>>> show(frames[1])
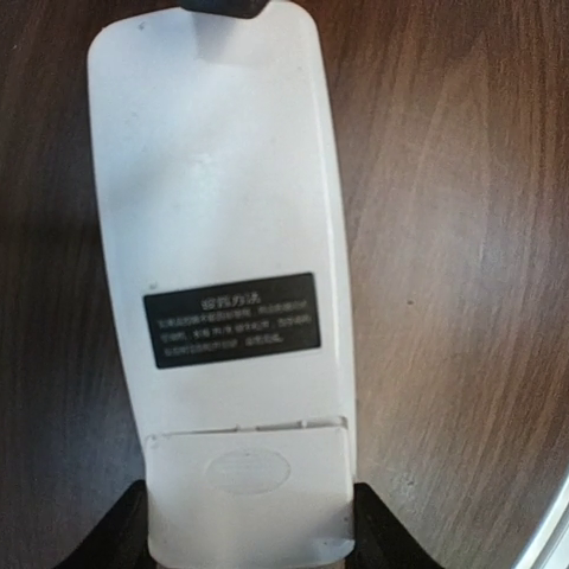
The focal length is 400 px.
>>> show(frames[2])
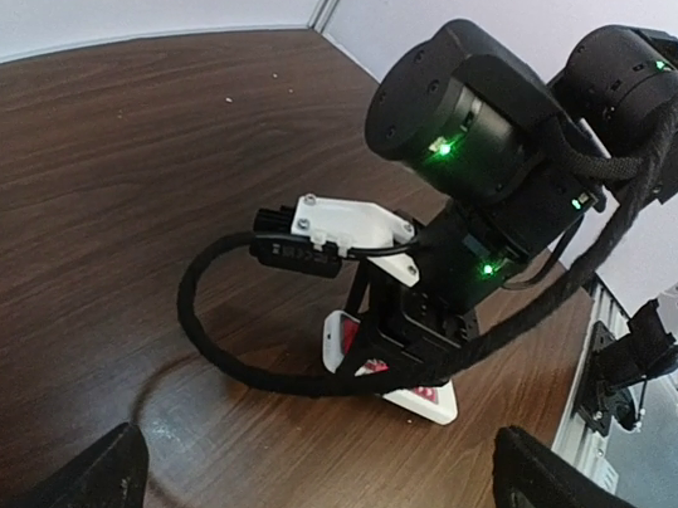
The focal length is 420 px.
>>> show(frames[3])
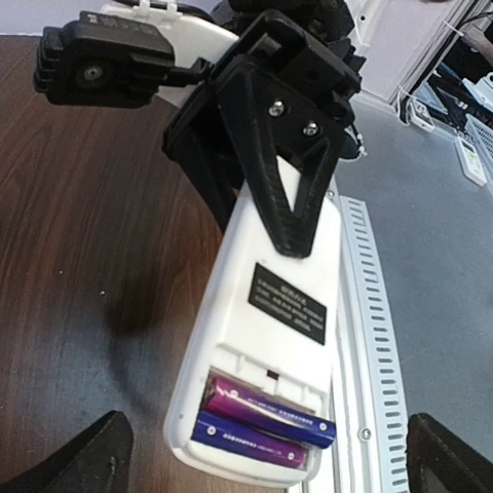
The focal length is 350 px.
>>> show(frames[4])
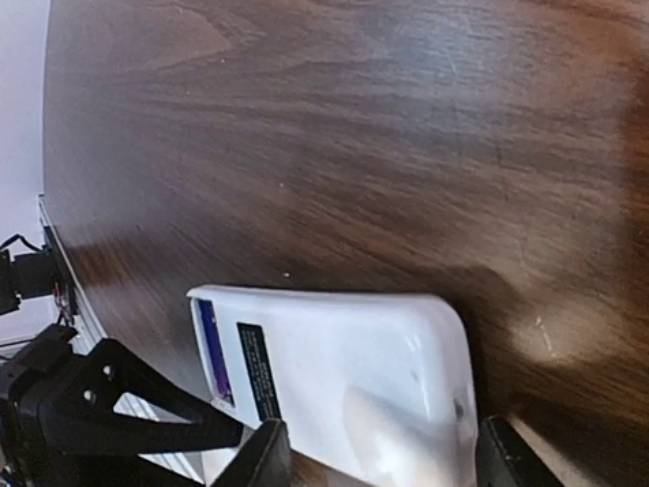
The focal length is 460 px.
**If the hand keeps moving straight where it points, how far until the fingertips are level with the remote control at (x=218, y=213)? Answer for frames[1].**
The remote control at (x=218, y=213) lies ahead of the gripper tips, along the gripper axis, by 1.7 cm.

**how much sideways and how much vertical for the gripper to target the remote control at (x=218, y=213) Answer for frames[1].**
The lateral and vertical move bringing the gripper in line with the remote control at (x=218, y=213) is 0.7 cm left and 6.9 cm up.

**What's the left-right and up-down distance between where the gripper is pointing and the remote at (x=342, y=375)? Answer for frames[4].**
To line the gripper up with the remote at (x=342, y=375), it should move 1.0 cm left and 0.0 cm up.

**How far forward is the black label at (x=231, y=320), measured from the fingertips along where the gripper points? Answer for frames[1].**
The axial distance from the jaws to the black label at (x=231, y=320) is 1.2 cm.

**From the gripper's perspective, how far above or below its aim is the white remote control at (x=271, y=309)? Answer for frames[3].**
From the hand camera's perspective, the white remote control at (x=271, y=309) is offset from the gripper centerline by 2.5 cm up.

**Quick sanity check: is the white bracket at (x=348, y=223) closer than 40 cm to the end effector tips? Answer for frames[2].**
Yes.

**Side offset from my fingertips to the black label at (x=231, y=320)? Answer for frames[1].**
The off-center distance of the black label at (x=231, y=320) from the gripper centerline is 0.4 cm left.

